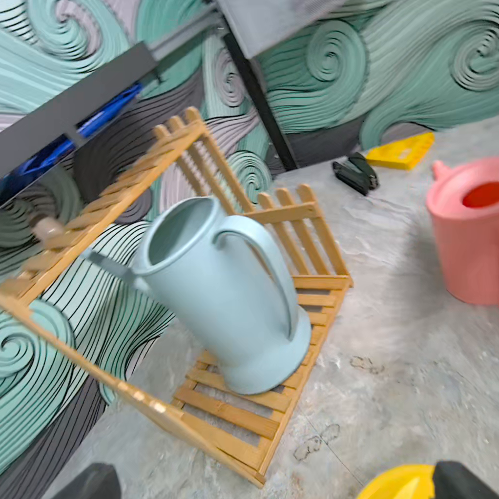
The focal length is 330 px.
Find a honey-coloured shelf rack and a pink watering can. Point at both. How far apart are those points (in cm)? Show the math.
Honey-coloured shelf rack: at (206, 413), depth: about 46.0 cm
Pink watering can: at (472, 199), depth: about 33.9 cm
Gap across the image: about 38.9 cm
Depth gap = 46.0 - 33.9 = 12.1 cm
Distance = sqrt(gap across the image^2 + depth gap^2) = sqrt(38.9^2 + 12.1^2) = 40.7 cm
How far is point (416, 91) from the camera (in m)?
0.701
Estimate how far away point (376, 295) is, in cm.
46.3
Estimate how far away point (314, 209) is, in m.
0.423
